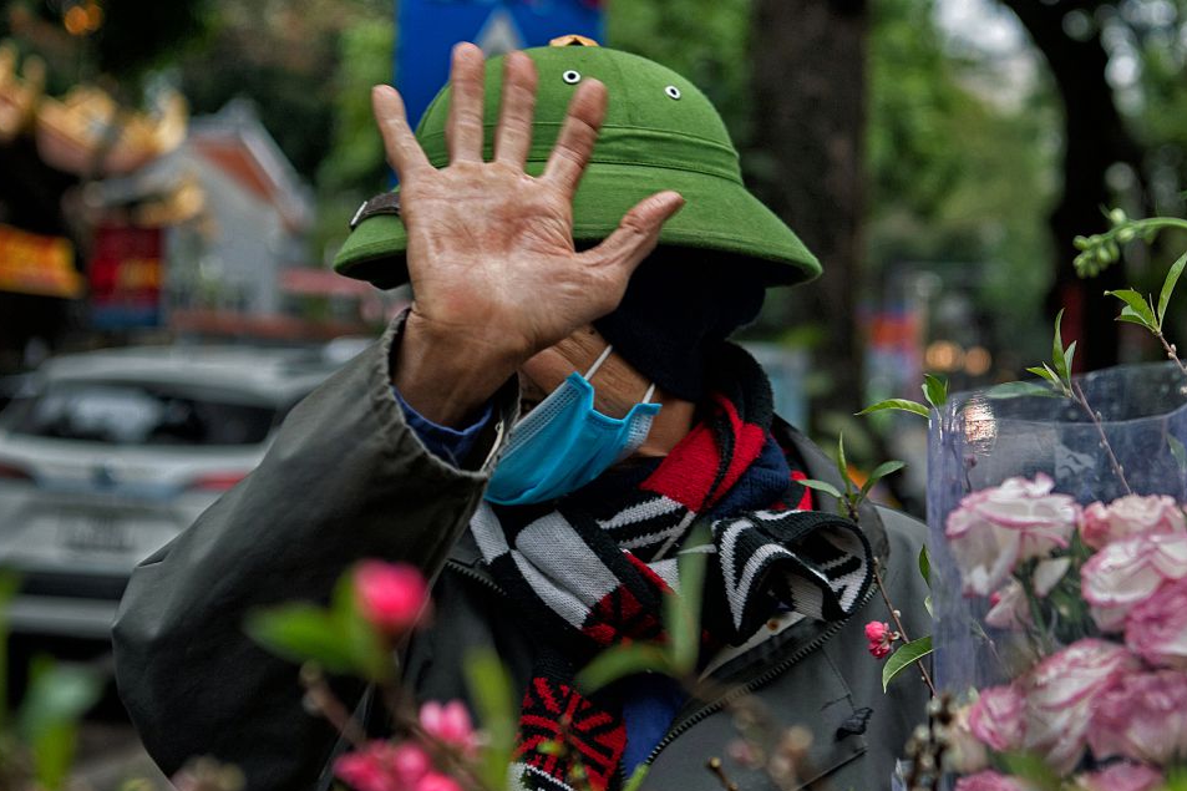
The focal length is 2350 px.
Question: Which is closer to where the photo was taken from, the clear plastic flower wrap at pixel x=1094, y=525 or the green pith helmet?
Answer: the clear plastic flower wrap

Question: Estimate how far from the lens the jacket sleeve is. [m]
Answer: 1.4 metres

